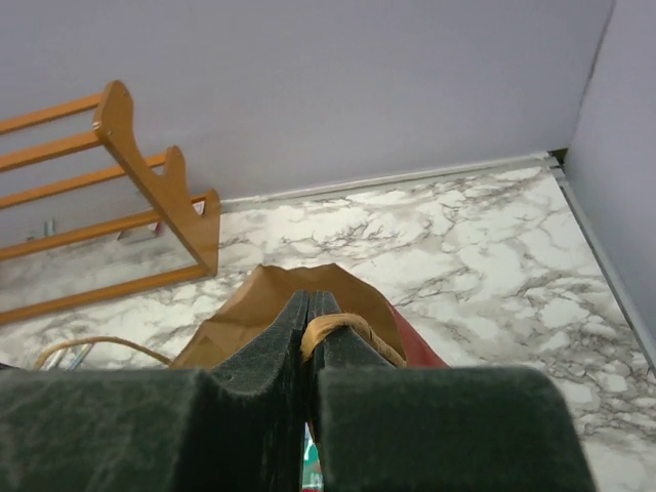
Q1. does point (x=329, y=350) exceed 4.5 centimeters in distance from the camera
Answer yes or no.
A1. yes

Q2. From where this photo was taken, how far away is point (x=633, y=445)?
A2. 42.0 centimeters

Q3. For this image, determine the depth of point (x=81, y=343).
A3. 63.7 centimeters

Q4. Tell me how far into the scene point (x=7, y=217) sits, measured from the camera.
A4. 63.5 centimeters

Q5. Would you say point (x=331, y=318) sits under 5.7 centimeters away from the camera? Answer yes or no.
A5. no

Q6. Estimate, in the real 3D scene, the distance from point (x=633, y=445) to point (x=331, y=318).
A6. 48.5 centimeters

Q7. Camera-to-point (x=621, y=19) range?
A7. 50.8 centimeters

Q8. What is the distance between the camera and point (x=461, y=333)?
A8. 52.9 centimeters

